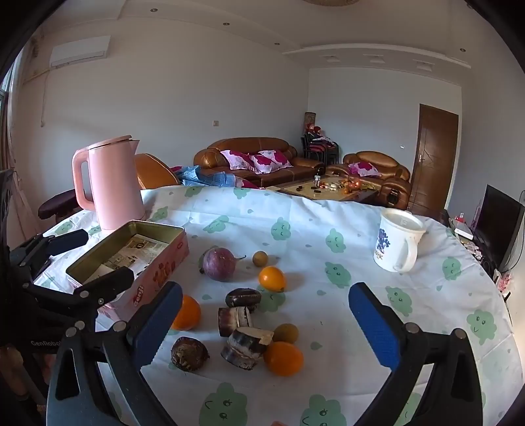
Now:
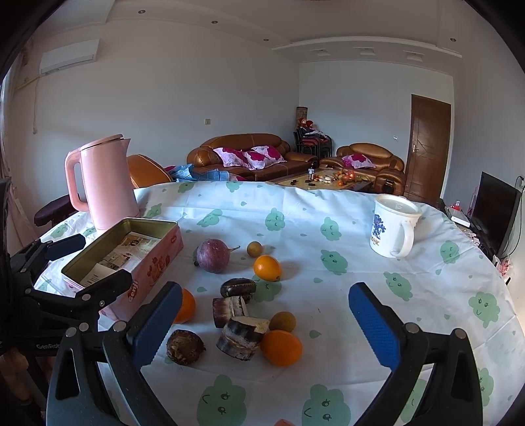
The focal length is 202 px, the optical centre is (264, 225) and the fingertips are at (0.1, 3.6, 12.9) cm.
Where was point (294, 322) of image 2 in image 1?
[297, 334]
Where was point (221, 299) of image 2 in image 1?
[227, 309]
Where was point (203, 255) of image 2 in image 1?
[209, 263]
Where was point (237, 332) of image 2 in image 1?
[242, 343]
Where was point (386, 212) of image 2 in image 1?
[391, 227]
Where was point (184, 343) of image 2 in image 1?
[189, 350]
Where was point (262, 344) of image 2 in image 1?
[266, 355]
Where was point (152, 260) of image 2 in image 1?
[158, 266]
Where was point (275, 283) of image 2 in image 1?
[279, 294]
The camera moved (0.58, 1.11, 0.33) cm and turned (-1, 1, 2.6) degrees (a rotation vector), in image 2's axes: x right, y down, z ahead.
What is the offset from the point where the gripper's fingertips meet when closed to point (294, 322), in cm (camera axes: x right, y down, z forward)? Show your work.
Same point in image 1: (297, 334)
Lens distortion: too large to triangulate
Depth ≈ 19.6 cm
Right of the camera ≈ 3.2 cm
Down from the camera ≈ 10.4 cm
Offset = (right, down, depth) - fingertips = (3.2, 10.4, 19.6) - (0.1, 3.6, 12.9) = (3.1, 6.8, 6.7) cm
Would closing now pinch that exact spot? no
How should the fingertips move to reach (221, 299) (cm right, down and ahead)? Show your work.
Same point in image 1: (227, 309)
Lens distortion: small
With the camera's turn undone = (227, 309) rotated by (1, -1, -2.6) degrees = (227, 307)
Disparity in y = 307 - 299 = 8 px, too small to triangulate
Depth ≈ 20.4 cm
Right of the camera ≈ -4.6 cm
Down from the camera ≈ 8.0 cm
Offset = (right, down, depth) - fingertips = (-4.6, 8.0, 20.4) - (0.1, 3.6, 12.9) = (-4.7, 4.4, 7.5) cm
Would closing now pinch that exact spot? no
